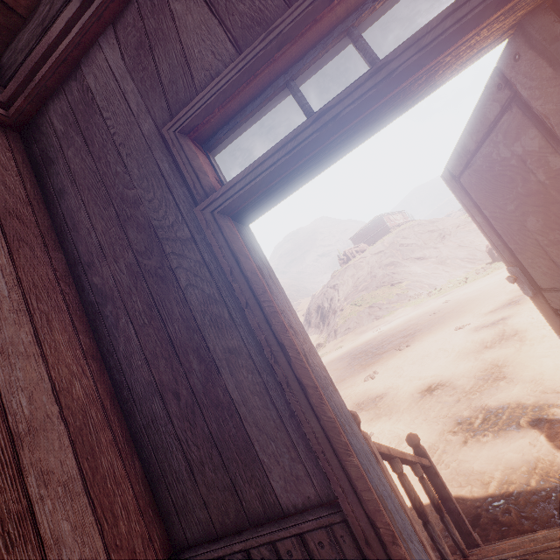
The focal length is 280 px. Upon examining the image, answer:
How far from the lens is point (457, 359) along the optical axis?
7328mm

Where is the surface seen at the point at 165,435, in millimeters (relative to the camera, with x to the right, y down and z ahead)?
(-614, 835, 1505)

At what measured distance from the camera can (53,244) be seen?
181 centimetres

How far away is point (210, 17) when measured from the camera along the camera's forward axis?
4.85ft

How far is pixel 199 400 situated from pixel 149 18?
2176 mm

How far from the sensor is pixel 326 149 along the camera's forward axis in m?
1.24

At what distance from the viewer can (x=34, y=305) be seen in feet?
5.00

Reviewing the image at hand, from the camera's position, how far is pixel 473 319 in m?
9.98

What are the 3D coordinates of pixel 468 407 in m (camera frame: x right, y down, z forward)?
(3.31, 2.23, 4.91)

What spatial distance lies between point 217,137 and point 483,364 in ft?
23.9

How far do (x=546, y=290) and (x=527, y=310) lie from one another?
7.30 m

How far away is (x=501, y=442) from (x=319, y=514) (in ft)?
13.0

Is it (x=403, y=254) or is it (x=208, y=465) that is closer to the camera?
(x=208, y=465)

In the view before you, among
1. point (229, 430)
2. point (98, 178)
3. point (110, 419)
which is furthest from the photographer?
point (98, 178)

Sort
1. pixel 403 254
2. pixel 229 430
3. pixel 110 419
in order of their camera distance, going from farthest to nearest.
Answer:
pixel 403 254 > pixel 110 419 > pixel 229 430

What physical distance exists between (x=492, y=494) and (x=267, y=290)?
3745 mm

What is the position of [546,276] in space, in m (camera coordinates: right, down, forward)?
(1.85, -0.02, 1.95)

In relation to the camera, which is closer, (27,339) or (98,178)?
(27,339)

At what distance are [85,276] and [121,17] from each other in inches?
63.1

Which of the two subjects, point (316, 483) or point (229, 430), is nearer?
point (316, 483)

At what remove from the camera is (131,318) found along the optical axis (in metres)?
1.61

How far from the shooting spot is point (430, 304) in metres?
19.4

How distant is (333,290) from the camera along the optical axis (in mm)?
37594
